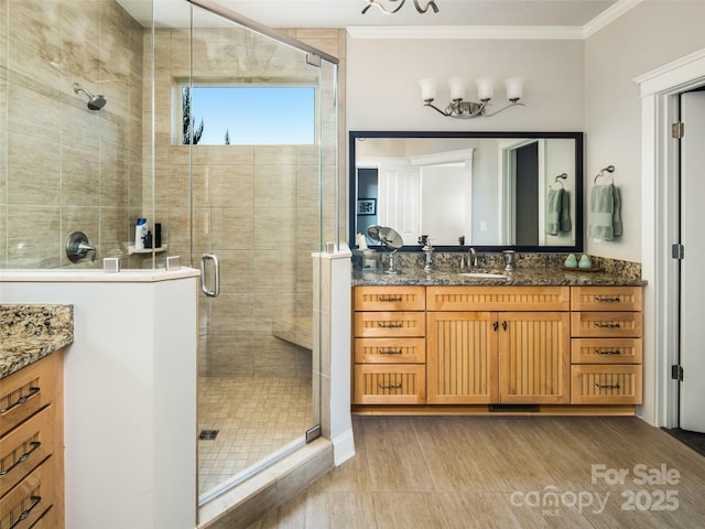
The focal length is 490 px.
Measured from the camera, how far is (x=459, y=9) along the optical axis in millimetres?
3227

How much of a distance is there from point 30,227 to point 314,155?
132 cm

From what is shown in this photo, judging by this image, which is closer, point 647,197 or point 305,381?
point 305,381

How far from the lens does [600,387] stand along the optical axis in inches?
119

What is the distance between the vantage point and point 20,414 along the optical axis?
1.35 meters

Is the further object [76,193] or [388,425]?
[388,425]

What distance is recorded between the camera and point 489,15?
3328 millimetres

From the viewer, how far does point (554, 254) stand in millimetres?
3637

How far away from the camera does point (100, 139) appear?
2.29m

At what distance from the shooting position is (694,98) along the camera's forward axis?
2.81 m

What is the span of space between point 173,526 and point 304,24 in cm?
319

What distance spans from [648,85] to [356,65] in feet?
6.23

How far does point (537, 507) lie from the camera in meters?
2.08

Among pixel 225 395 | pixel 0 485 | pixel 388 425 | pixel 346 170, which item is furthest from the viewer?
pixel 346 170

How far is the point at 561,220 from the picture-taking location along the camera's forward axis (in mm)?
3617

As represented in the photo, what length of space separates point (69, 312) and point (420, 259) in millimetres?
2523

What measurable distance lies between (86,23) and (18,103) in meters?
0.59

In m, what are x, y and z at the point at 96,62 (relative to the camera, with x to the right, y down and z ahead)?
(-1.25, -0.99, 2.39)

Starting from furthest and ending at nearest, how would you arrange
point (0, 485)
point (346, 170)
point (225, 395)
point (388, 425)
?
1. point (346, 170)
2. point (388, 425)
3. point (225, 395)
4. point (0, 485)

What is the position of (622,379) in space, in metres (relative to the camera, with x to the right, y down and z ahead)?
(1.67, 0.71, 3.01)

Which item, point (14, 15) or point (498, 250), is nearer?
point (14, 15)

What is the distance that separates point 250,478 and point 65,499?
2.34 ft

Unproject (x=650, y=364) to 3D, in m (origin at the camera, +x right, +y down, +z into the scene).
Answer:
(1.80, 0.60, 2.96)
